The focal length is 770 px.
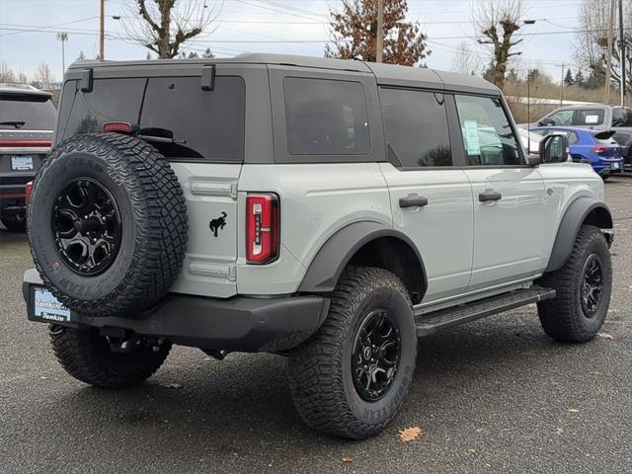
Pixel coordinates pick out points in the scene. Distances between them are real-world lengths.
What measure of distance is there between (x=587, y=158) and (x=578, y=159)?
197 millimetres

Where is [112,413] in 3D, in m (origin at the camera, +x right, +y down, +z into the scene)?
(-1.15, 1.00, 4.35)

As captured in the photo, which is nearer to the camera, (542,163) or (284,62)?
(284,62)

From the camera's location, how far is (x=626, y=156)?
20078 millimetres

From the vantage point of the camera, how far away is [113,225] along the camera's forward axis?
3.49 meters

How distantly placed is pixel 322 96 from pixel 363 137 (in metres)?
0.35

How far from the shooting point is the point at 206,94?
3.71 meters

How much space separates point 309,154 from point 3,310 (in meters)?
4.15

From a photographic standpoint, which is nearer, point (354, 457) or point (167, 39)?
point (354, 457)

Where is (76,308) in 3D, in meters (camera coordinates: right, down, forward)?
(-1.11, 0.33, 3.57)

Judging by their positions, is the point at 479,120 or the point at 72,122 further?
the point at 479,120

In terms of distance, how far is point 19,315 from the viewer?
21.6 ft

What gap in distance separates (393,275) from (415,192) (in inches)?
19.8

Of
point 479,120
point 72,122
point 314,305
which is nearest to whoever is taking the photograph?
point 314,305

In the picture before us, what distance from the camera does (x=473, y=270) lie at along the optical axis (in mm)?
4816

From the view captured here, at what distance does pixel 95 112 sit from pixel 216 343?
4.99ft

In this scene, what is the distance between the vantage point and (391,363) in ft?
13.5

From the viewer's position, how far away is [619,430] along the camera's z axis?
411 cm

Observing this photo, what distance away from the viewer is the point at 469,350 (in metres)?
5.70

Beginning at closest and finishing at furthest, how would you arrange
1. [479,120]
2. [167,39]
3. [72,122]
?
[72,122] < [479,120] < [167,39]

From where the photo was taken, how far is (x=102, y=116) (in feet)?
13.5

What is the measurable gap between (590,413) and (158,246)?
8.59 feet

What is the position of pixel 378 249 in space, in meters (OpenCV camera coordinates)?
(0.34, 0.07, 4.17)
